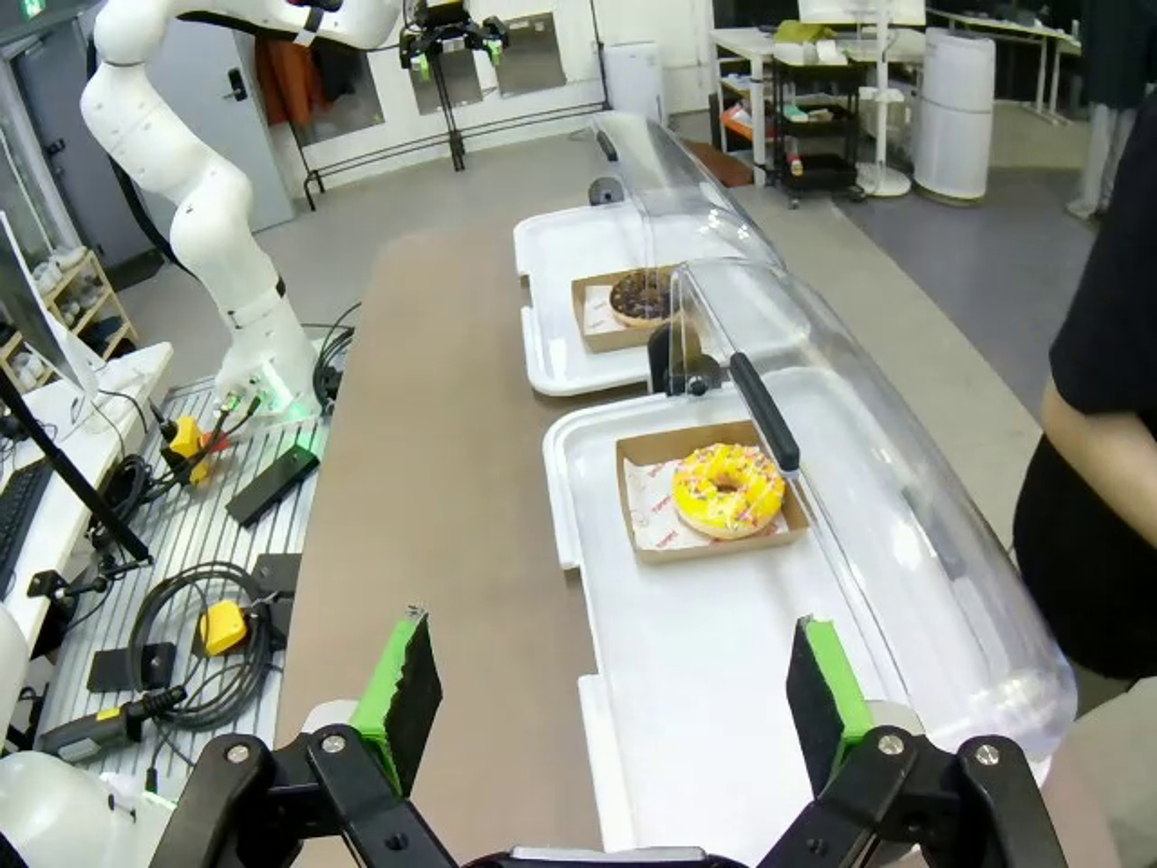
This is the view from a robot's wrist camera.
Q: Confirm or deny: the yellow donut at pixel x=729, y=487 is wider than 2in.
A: Yes.
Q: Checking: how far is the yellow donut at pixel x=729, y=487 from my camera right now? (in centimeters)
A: 53.9cm.
